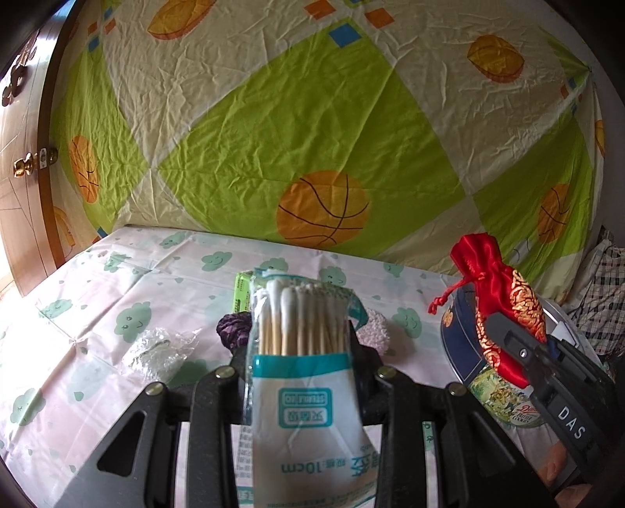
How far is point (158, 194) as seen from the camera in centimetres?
37.5

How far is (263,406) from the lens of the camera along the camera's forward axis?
6.8cm

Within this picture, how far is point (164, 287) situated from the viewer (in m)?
0.28

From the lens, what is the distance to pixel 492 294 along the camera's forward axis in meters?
0.12

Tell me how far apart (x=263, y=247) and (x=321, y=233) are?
10.7 centimetres

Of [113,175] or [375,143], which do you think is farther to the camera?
[113,175]

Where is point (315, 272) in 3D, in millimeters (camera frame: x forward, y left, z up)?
(376, -15, -9)

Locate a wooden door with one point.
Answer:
(24, 176)

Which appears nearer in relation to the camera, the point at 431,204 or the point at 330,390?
the point at 330,390

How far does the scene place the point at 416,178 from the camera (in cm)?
33.0

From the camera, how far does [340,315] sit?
3.98 inches

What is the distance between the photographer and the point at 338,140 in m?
0.31

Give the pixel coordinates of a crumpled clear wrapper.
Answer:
(156,348)

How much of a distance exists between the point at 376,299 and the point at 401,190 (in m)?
0.18

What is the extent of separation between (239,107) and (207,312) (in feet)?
0.97

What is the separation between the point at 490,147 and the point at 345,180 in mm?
274

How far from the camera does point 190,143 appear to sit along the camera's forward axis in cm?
32.1

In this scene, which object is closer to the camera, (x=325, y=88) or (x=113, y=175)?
(x=325, y=88)

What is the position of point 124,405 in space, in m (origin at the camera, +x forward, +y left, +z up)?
(0.136, 0.156, -0.119)
